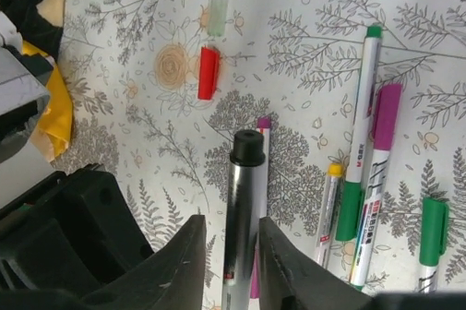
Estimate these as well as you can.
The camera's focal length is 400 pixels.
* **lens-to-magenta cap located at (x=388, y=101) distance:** 0.246 metres
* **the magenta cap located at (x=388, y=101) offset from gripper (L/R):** right 0.097 metres
